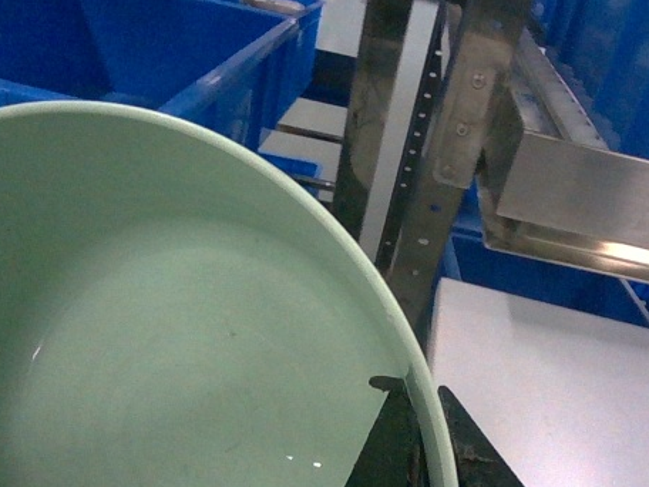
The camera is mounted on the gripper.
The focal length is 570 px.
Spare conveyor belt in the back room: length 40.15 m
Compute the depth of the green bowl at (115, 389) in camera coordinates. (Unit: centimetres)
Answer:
12.5 cm
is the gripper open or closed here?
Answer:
It looks closed on the rim of the pale green bowl, with a dark finger on each side.
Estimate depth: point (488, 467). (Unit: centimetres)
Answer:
7.3 cm
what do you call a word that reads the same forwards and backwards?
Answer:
It's called a palindrome, like "level".
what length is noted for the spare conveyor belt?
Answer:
40.15 m
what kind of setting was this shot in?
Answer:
It looks like an industrial or storage area with metal framing and blue plastic bins.
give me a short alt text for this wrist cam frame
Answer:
Pale green bowl near metal framing and blue bins
